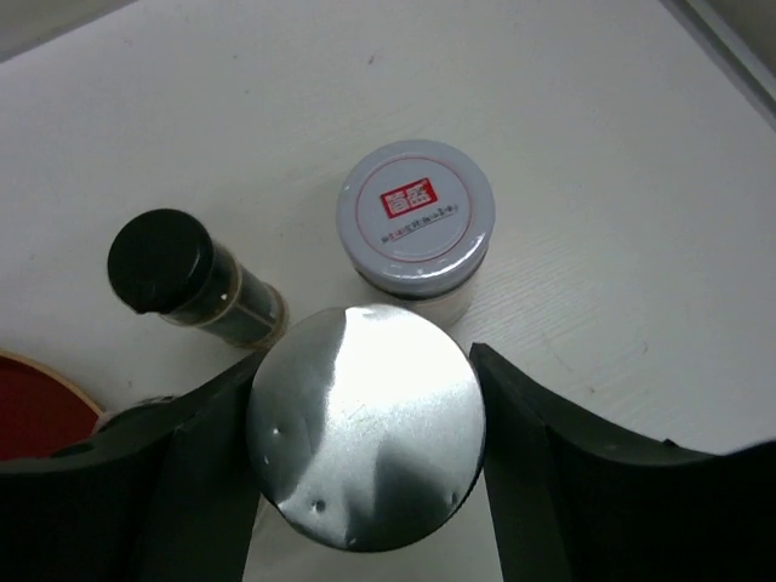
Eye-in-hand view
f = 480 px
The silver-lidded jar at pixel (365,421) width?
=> 52 mm
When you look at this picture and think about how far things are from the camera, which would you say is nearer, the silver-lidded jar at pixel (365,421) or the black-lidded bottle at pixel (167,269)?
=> The silver-lidded jar
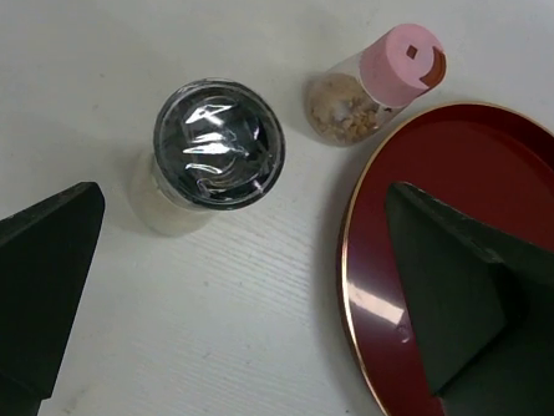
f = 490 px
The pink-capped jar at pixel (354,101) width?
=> 49 mm
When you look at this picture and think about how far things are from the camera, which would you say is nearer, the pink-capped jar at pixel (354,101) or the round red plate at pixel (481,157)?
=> The pink-capped jar
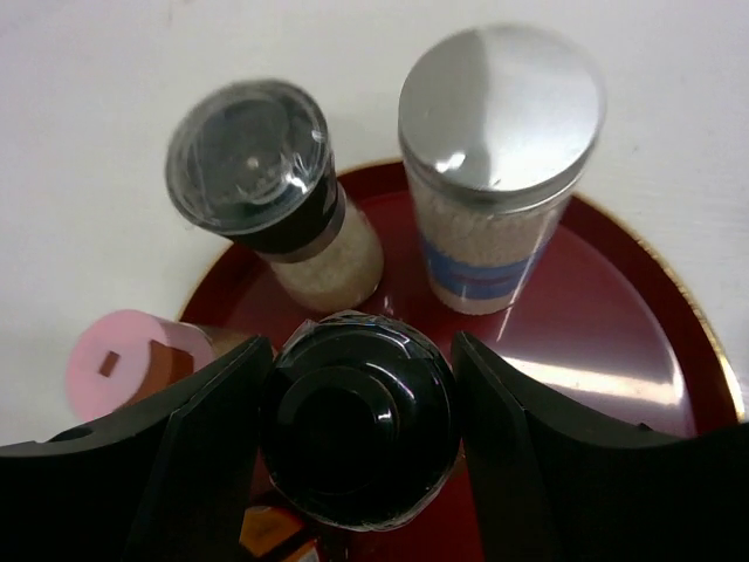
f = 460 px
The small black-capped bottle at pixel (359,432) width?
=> 50 mm
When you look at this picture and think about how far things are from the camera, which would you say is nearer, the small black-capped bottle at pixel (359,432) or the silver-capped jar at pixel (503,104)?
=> The small black-capped bottle
